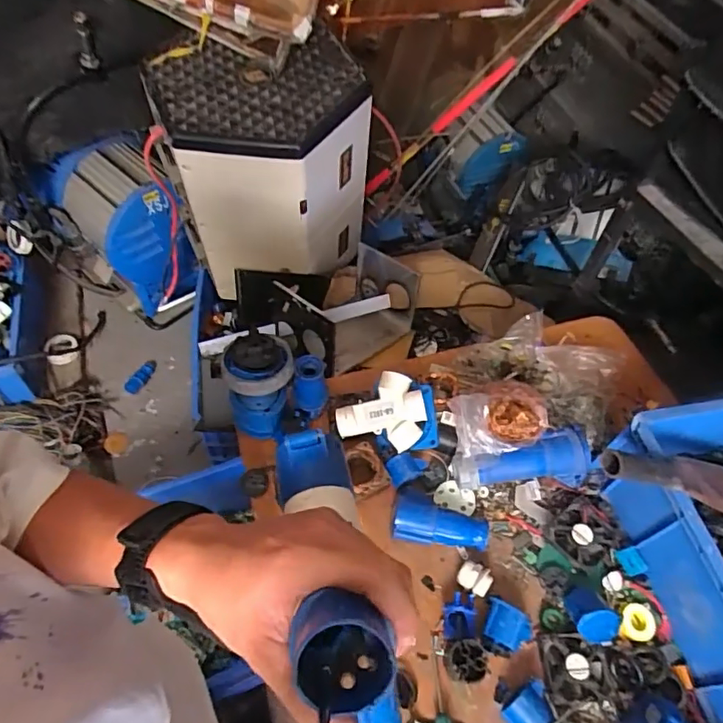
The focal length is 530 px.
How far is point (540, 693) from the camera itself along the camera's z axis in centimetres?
69.7

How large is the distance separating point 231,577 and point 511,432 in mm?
667

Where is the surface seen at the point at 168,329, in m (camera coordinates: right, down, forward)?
(-0.699, -0.114, 1.900)

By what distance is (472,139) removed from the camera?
195.3 cm

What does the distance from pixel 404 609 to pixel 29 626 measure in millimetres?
262

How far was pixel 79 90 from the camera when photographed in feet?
4.31

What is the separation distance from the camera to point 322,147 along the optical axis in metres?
1.10

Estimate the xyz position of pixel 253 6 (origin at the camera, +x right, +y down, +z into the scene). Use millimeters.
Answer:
(-224, -736, 1087)

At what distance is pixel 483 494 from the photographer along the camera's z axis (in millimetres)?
888

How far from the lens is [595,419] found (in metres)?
0.96

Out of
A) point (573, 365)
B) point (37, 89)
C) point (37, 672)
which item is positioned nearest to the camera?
point (37, 672)

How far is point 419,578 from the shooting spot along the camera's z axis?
0.81 meters

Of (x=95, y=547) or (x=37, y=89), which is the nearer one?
(x=95, y=547)

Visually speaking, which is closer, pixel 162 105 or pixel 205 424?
pixel 162 105

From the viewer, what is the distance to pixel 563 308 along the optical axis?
157.0cm

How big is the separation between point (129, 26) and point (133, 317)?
938 mm

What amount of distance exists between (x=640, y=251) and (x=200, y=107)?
1.44 meters

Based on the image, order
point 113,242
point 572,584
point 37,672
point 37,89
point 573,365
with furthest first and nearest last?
point 113,242, point 37,89, point 573,365, point 572,584, point 37,672

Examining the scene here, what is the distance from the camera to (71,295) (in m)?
1.89

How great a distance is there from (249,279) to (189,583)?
1.23 metres

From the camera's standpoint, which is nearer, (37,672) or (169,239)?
(37,672)

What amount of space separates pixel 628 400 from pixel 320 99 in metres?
0.88

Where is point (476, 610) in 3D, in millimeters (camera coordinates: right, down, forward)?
(165, 358, 773)
